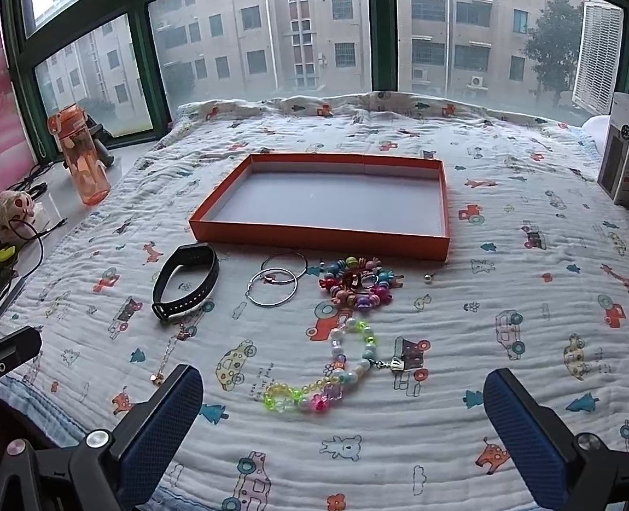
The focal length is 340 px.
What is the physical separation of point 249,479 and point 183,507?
54mm

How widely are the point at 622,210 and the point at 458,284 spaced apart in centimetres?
37.5

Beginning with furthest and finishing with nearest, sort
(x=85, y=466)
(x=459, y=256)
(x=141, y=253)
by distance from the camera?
(x=141, y=253) > (x=459, y=256) > (x=85, y=466)

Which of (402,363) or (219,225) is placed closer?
(402,363)

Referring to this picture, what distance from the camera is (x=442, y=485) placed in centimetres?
16.6

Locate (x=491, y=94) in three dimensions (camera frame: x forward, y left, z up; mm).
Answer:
(644, -407, 385)

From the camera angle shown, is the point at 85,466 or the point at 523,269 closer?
the point at 85,466

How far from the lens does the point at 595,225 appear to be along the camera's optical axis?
35.0 centimetres

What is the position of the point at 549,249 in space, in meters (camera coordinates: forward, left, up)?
(0.328, -0.277, 0.010)

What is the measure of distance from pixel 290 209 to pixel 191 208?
0.162 metres

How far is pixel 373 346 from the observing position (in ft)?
0.855

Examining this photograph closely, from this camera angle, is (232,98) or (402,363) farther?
(232,98)

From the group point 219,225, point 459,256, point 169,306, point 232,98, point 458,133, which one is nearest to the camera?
point 169,306

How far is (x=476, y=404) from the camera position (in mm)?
210

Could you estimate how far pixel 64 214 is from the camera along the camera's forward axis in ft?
1.988

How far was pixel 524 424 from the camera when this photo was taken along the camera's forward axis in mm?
70

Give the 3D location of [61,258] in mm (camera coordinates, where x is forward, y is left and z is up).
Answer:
(445, 424, 0)

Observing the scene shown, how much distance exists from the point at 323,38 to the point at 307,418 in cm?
75.6

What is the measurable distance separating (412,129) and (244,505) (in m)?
0.657

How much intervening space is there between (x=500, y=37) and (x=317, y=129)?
47.7 cm

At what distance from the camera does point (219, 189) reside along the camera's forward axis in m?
0.461

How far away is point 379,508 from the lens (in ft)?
0.526

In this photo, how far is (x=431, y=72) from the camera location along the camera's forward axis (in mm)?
652
